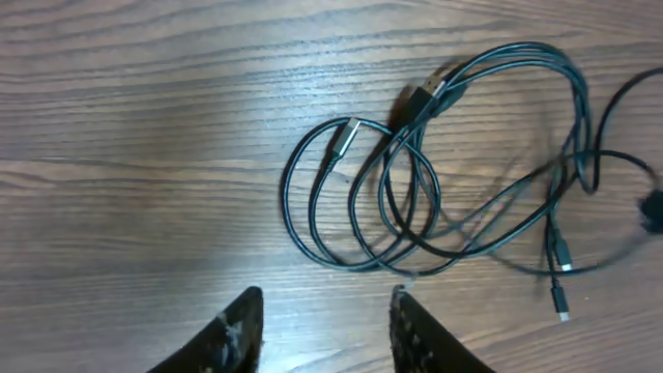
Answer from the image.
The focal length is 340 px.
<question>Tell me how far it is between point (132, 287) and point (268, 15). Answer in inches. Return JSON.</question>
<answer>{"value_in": 8.4}</answer>
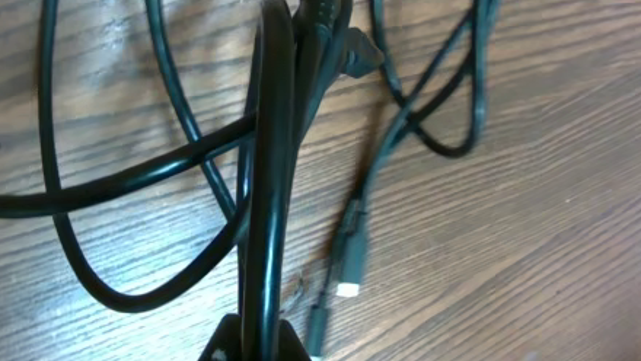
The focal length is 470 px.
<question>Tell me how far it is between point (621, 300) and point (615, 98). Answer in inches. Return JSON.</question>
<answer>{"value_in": 6.8}</answer>
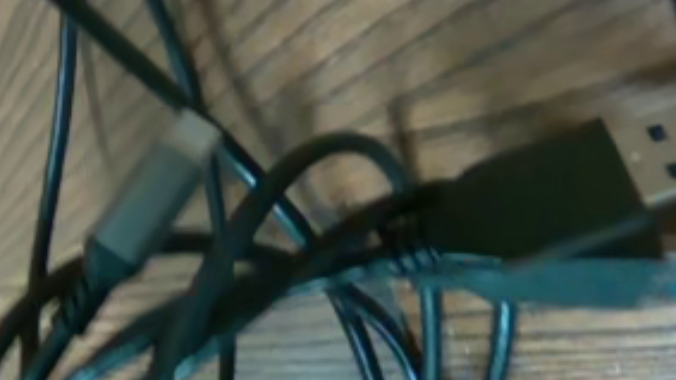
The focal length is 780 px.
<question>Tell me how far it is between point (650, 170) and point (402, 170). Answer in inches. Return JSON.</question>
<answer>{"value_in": 1.9}</answer>
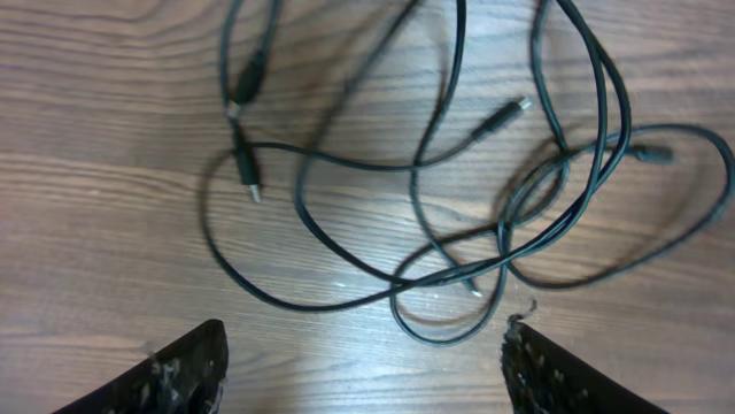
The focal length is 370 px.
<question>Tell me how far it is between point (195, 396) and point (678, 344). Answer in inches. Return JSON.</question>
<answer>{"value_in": 15.6}</answer>
